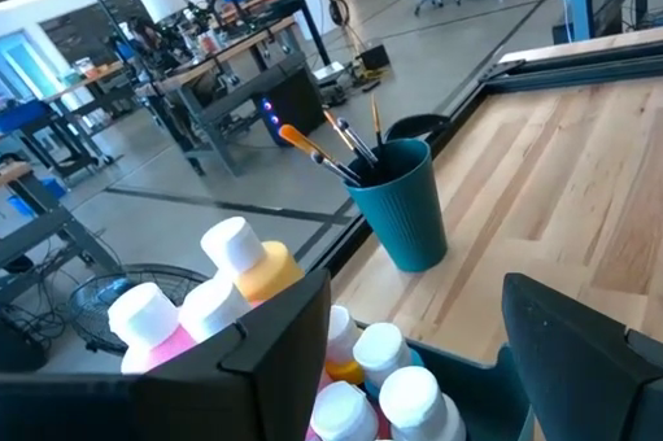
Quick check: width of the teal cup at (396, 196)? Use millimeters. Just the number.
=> 66
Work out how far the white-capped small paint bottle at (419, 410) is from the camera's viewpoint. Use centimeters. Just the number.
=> 17.6
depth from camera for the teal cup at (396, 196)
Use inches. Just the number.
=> 13.4
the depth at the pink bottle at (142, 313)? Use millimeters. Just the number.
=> 195
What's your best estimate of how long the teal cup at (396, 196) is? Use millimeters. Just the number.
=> 119
